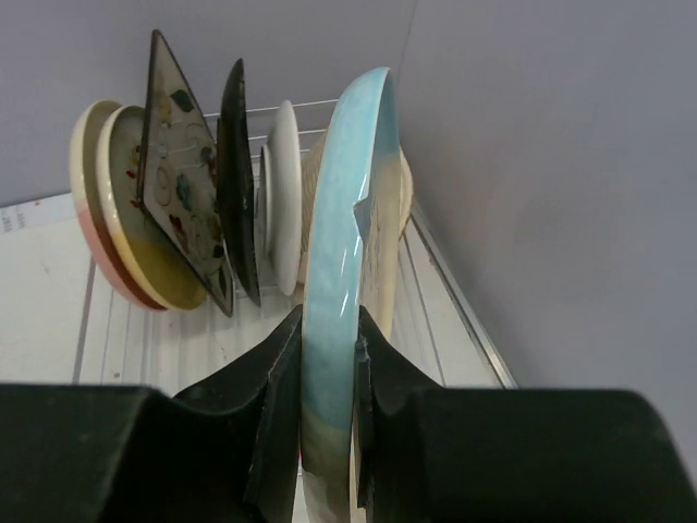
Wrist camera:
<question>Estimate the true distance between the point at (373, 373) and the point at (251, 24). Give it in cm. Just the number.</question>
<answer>47.8</answer>
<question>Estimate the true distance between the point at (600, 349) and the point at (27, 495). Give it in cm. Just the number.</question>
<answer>44.0</answer>
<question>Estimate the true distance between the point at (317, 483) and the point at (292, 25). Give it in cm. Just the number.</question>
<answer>49.1</answer>
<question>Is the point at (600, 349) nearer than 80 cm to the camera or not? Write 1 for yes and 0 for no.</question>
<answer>1</answer>
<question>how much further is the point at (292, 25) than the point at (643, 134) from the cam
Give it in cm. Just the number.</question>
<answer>17.9</answer>
